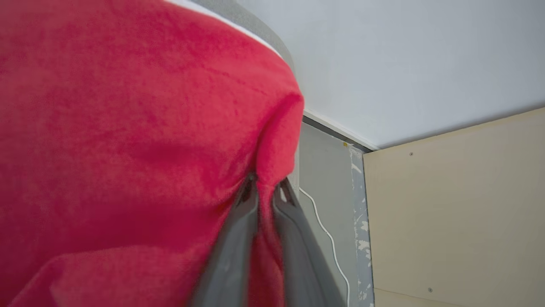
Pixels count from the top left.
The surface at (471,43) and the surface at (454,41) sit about 3.8 cm from each other.
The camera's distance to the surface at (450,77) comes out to 49.8 cm.
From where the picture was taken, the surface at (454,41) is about 41.7 cm away.
